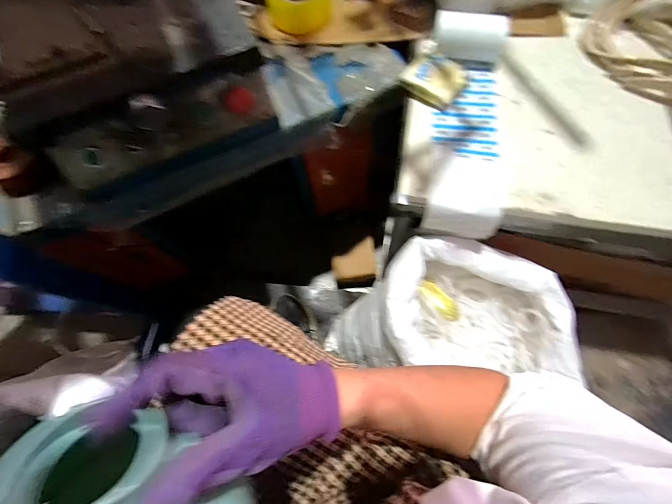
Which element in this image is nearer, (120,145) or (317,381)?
(317,381)

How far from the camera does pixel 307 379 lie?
23.5 centimetres

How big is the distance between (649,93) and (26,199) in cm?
106.9

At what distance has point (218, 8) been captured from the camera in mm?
464

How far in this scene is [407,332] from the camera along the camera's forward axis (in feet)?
1.67

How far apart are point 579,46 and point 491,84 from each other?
0.20 m

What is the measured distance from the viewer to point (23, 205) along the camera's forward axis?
0.54 metres

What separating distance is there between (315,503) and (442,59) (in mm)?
683

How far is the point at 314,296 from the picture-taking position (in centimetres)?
94.2

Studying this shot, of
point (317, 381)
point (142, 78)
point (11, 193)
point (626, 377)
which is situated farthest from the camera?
point (626, 377)

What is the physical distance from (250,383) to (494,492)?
7.80 inches

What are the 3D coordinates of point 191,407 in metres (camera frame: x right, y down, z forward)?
(-0.095, 0.103, 0.212)

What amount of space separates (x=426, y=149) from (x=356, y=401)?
0.41 metres

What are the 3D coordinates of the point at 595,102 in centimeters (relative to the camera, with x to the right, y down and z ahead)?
(43.4, -25.0, 53.7)

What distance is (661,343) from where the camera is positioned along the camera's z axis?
34.48 inches

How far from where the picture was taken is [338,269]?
1.02 metres

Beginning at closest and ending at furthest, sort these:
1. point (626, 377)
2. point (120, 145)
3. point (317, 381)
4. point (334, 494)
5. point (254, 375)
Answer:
point (254, 375) → point (317, 381) → point (334, 494) → point (120, 145) → point (626, 377)

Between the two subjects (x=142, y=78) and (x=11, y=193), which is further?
(x=11, y=193)

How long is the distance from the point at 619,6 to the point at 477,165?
0.43 metres

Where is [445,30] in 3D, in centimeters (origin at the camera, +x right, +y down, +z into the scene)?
(18.8, -37.9, 54.9)

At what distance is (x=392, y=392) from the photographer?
27.1 cm

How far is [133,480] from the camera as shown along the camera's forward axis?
0.16 metres

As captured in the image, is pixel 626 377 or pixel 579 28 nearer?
pixel 579 28
